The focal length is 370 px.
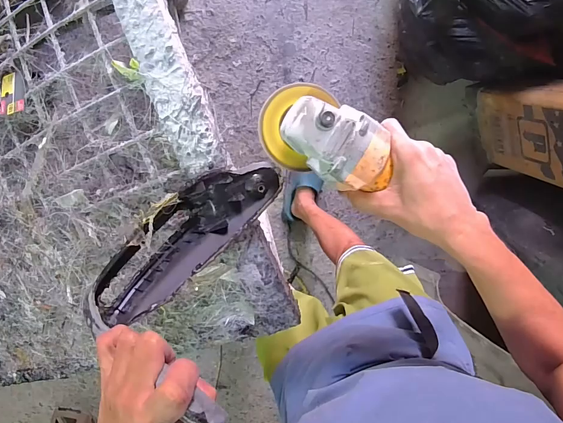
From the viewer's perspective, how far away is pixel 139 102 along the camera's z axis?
0.368m

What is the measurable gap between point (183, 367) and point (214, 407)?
3.2cm

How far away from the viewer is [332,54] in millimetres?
1180

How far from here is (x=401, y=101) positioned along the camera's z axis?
126.2 cm

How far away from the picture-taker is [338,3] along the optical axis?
44.30 inches

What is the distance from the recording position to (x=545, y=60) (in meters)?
0.949

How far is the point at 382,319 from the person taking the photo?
0.564m

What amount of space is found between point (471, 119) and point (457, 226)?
4.063ft

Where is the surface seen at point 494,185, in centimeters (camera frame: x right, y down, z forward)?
(87.4, -9.1, 134.0)

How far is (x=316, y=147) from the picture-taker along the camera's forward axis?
1.107 feet

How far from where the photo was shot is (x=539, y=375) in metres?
0.301

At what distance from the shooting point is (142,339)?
221 millimetres

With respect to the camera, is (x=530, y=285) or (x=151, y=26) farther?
(x=151, y=26)

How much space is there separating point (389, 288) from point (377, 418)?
1.150 feet

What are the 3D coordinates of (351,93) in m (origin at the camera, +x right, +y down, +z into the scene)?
(0.247, -0.410, 1.237)

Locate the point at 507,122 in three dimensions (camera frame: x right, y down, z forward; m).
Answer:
(0.787, -0.295, 1.089)

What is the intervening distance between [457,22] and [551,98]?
0.367 meters

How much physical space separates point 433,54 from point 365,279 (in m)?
0.852

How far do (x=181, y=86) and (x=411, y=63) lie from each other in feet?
3.612

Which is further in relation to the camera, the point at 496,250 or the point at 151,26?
the point at 151,26
